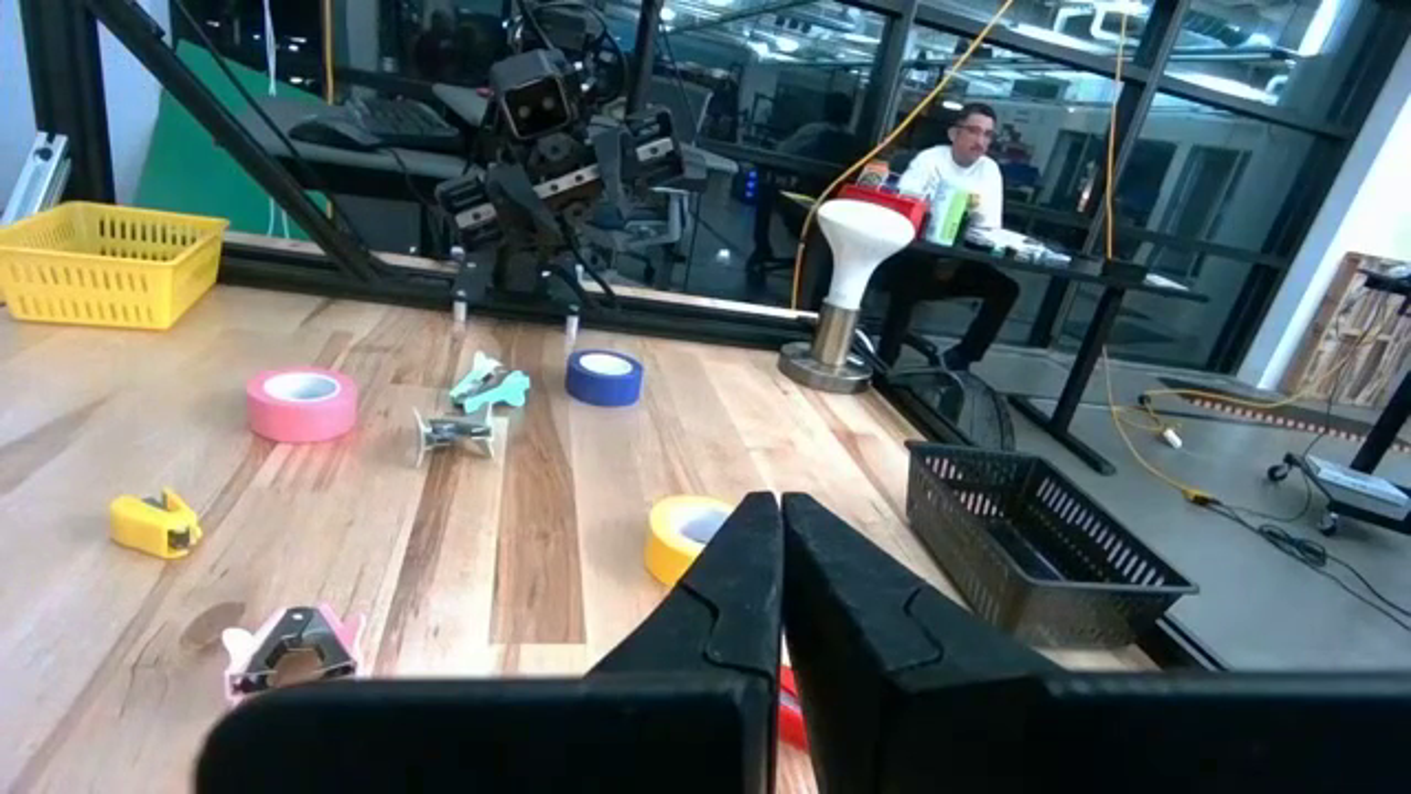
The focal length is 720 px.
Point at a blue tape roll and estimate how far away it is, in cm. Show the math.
Position in the image: (605, 373)
Edge pixels: (567, 379), (642, 379)
Size in the image = 642 − 567 = 75 px
Real size ≈ 6.0 cm
Depth = focal length × real size / size in the image = 720 × 6.0 / 75 = 57.6 cm
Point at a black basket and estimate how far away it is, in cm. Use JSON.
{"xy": [1010, 506], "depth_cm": 51.0}
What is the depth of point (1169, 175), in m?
4.326
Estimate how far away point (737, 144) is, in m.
3.458
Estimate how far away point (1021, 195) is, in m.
3.886
